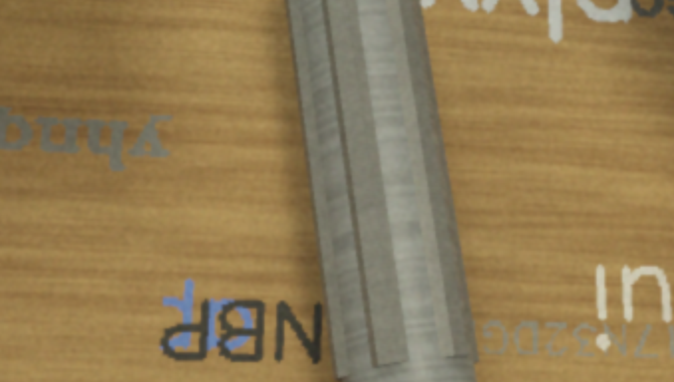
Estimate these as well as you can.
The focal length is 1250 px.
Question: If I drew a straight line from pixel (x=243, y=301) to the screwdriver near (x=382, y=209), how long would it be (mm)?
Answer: It's about 29 millimeters.

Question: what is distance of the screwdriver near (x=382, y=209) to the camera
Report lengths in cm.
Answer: Estimated at 17 centimeters.

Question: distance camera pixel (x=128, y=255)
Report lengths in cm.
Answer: Estimated at 19 centimeters.

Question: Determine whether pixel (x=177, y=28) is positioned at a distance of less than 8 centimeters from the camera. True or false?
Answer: False.

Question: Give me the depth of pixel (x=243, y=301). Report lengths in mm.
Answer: About 190 millimeters.

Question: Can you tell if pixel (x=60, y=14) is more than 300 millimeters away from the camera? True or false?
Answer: False.

